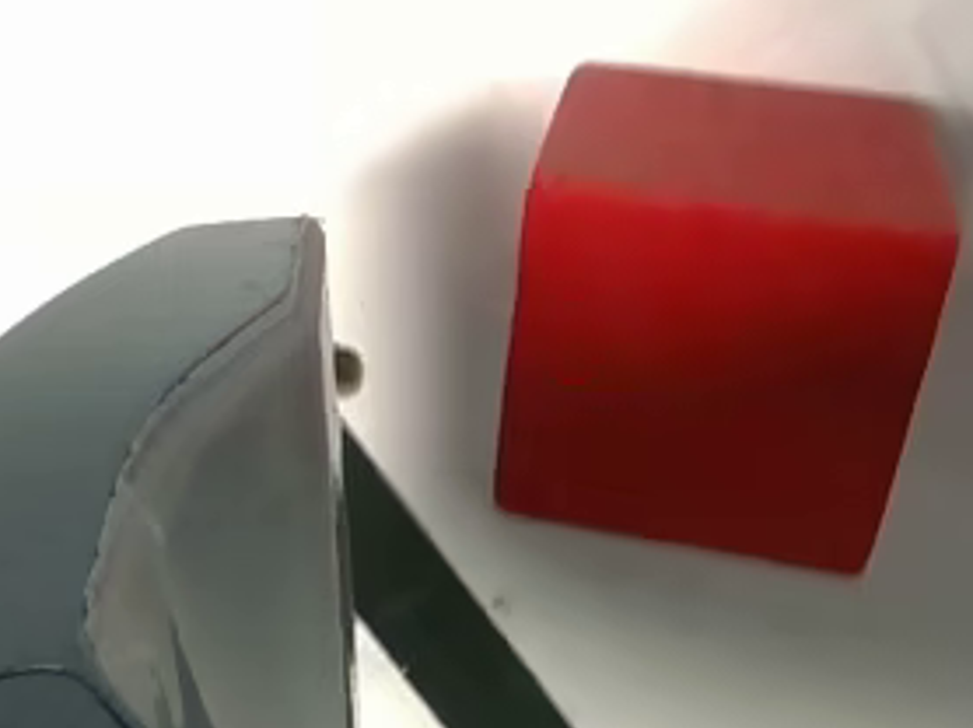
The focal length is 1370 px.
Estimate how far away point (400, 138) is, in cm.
17.7
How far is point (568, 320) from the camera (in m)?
0.138
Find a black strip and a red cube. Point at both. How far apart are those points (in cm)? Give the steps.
Black strip: pixel (453, 656), depth ≈ 21.6 cm
Red cube: pixel (733, 243), depth ≈ 12.9 cm
Gap in the image plane ≈ 6.0 cm
Depth gap = 21.6 − 12.9 = 8.7 cm
Total distance = √(gap in the image plane² + depth gap²) = √(6.0² + 8.7²) = 10.6 cm
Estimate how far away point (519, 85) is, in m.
0.169
